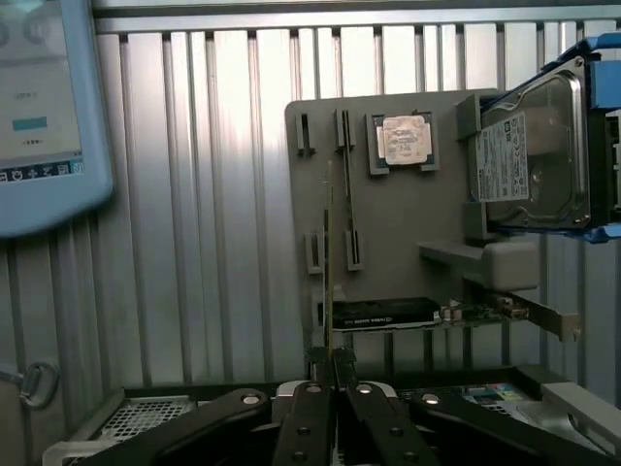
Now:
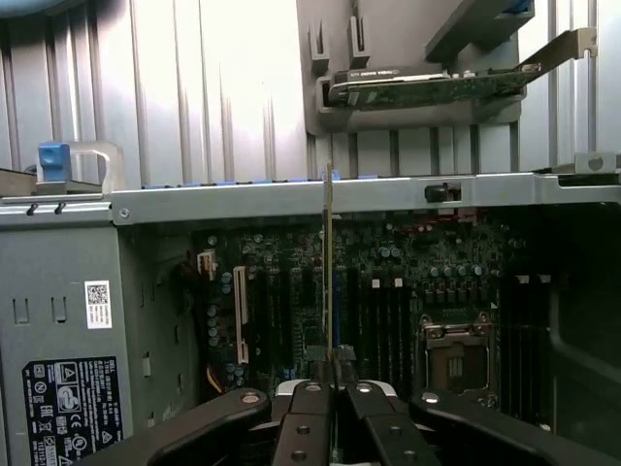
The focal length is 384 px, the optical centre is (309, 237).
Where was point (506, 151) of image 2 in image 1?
[497, 343]
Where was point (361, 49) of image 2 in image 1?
[356, 262]
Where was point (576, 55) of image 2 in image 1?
[561, 337]
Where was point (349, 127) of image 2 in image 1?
hidden
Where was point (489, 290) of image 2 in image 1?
out of view
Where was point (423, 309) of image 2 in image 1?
out of view
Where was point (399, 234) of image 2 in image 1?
hidden
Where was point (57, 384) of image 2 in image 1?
out of view
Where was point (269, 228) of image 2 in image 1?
hidden
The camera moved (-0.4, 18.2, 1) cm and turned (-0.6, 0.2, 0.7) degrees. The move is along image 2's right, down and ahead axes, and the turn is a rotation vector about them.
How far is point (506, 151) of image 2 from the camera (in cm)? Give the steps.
Match in image 1: (497, 343)
Lens distortion: small
With the camera's turn undone = (497, 343) rotated by (0.6, -0.2, -0.7) degrees = (496, 336)
Shift in y = 336 - 151 = 185 px
Pixels from centre = 336 - 237 = 99 px
Depth = (focal length * move down - pixels from centre * move ahead) / shift = (384 * 18.2 - 99 * 1) / 185 = (6988.8 - 99) / 185 = 6889.8 / 185 = 37.2 cm
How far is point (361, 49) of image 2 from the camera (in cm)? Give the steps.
Match in image 1: (356, 262)
Lens distortion: small
With the camera's turn undone = (356, 262) rotated by (0.6, -0.2, -0.7) degrees = (355, 257)
Shift in y = 257 - 49 = 208 px
Pixels from centre = 257 - 237 = 20 px
Depth = (focal length * move down - pixels from centre * move ahead) / shift = (384 * 18.2 - 20 * 1) / 208 = (6988.8 - 20) / 208 = 6968.8 / 208 = 33.5 cm
